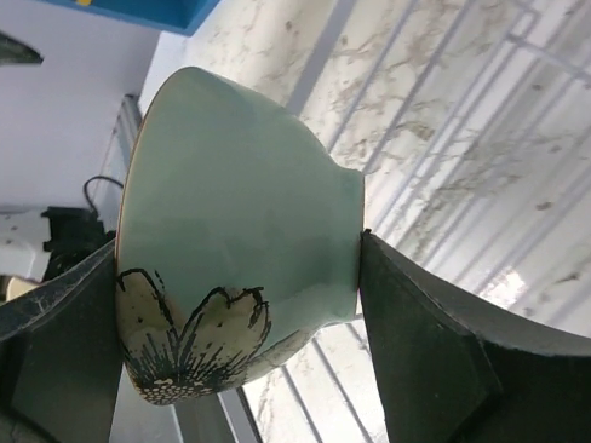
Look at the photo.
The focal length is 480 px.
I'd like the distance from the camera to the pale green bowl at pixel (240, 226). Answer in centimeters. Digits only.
12.9
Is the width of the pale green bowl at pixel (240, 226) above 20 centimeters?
no
